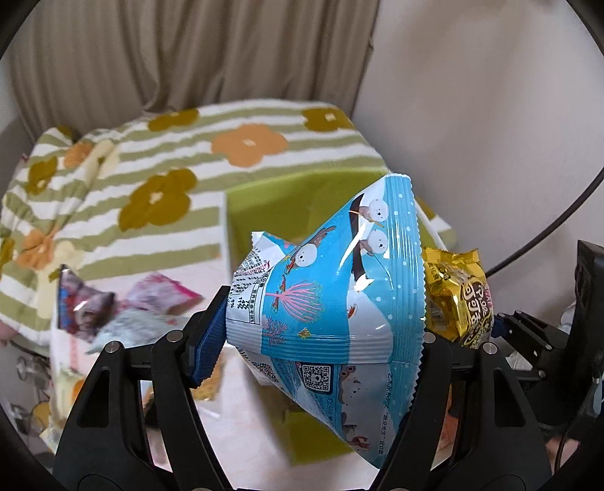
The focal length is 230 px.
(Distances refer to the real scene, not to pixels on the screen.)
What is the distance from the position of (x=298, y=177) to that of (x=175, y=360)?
0.271 m

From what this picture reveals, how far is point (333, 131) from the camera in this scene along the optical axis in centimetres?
93.8

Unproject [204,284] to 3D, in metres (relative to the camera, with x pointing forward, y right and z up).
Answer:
(0.327, -0.150, -0.080)

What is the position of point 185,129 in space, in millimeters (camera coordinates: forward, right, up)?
(850, -513, 447)

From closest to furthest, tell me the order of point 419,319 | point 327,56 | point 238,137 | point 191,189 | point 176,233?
point 419,319
point 176,233
point 191,189
point 238,137
point 327,56

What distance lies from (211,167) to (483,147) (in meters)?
0.924

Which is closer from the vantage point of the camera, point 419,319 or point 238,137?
point 419,319

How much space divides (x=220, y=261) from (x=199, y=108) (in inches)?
36.63

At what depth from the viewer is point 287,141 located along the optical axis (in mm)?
862

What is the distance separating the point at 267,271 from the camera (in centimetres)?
10.3

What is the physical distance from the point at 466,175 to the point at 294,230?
2.238 feet

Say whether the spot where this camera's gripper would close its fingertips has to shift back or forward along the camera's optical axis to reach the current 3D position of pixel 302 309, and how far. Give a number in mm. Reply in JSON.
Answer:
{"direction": "back", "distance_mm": 50}

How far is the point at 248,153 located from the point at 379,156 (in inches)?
19.80

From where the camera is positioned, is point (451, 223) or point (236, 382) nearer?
point (236, 382)

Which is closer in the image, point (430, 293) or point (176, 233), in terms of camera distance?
point (430, 293)

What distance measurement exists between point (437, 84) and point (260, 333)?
98.1cm

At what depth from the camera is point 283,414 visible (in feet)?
0.723

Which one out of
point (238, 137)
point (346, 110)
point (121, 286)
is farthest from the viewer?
point (346, 110)

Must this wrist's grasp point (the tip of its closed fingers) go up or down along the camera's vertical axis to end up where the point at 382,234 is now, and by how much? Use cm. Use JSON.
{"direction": "up", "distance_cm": 3.4}

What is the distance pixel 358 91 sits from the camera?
113.8 cm

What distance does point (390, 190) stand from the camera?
3.24 inches

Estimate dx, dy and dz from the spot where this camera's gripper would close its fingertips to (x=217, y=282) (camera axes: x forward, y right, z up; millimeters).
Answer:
(201, -129, -42)

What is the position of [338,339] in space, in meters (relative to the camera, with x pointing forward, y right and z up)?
(0.071, 0.012, -0.036)

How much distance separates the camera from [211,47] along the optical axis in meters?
0.812

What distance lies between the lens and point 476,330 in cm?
12.8

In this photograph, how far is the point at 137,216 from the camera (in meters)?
0.575

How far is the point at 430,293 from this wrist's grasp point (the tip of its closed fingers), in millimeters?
94
